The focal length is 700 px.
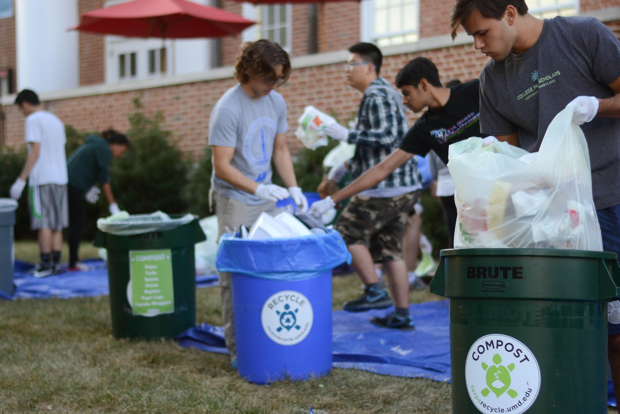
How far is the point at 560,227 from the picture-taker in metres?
2.14

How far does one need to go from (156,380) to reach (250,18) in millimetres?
9930

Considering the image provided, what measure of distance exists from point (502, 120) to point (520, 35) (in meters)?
0.35

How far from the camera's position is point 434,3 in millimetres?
10070

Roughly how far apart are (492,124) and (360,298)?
289cm

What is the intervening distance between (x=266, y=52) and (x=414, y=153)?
0.99m

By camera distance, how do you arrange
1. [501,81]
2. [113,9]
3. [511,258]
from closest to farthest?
[511,258] → [501,81] → [113,9]

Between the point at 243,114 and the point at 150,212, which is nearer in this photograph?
the point at 243,114

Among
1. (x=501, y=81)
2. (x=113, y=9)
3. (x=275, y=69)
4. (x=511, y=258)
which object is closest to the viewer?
(x=511, y=258)

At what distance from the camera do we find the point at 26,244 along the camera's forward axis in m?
11.1

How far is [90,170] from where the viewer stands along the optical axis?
27.0 feet

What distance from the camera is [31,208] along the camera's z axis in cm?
761

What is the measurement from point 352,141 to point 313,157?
391 cm

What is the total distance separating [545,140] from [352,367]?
2014mm

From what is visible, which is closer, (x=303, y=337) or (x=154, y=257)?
(x=303, y=337)

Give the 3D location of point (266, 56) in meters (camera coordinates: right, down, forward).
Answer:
(-0.23, -0.80, 3.71)

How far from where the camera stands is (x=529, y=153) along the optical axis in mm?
2464

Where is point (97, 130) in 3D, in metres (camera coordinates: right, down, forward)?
(-3.61, -1.31, 11.86)

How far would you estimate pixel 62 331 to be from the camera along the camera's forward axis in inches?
187

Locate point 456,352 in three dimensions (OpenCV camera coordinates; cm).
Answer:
(45, 45, 215)

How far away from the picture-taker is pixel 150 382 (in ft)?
11.4

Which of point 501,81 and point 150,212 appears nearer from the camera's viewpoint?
point 501,81

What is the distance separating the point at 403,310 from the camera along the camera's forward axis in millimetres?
4713
